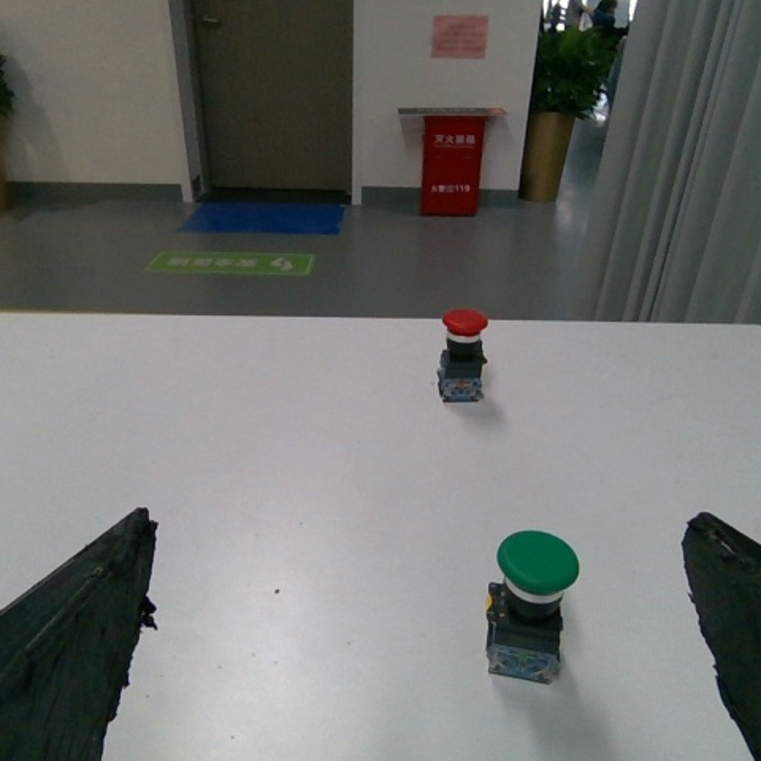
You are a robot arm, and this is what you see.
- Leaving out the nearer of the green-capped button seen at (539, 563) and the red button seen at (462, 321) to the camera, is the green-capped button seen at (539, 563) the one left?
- no
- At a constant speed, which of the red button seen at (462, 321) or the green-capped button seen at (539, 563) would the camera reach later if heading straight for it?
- the red button
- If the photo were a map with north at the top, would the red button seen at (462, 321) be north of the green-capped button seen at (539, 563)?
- yes
